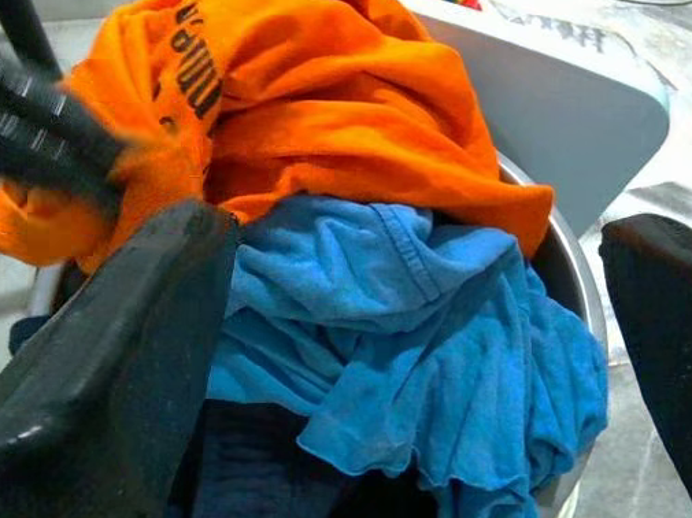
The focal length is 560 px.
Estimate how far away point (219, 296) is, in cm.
9.2
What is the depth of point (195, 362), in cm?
8.2
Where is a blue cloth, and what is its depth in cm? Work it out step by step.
Pixel: (403, 329)
Opposite edges: (340, 469), (486, 229)
Size in the image = √((486 - 340)² + (469 - 229)²) = 281 px
True size ≈ 12.3 cm
Distance = focal length · true size / size in the image = 560 · 12.3 / 281 = 24.5 cm
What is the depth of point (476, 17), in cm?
37.9
